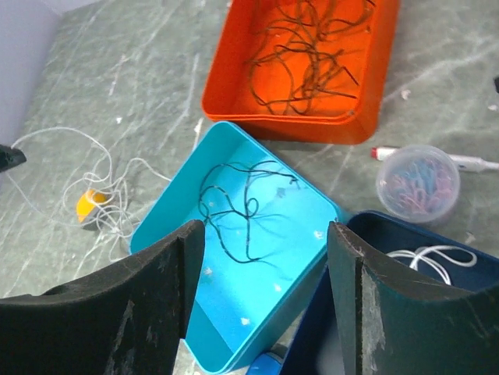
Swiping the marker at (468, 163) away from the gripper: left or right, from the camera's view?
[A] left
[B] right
[B] right
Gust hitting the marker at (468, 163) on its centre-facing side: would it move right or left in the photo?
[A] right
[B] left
[A] right
